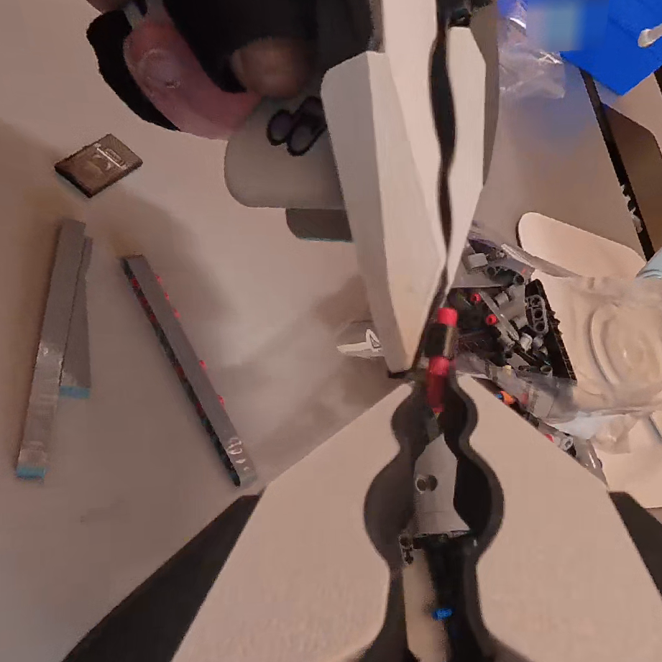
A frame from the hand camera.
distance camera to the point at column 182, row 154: 0.307 m
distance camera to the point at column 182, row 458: 0.232 m
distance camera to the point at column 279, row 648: 0.066 m
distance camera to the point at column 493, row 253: 0.352 m
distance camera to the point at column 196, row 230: 0.289 m
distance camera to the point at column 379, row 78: 0.129 m
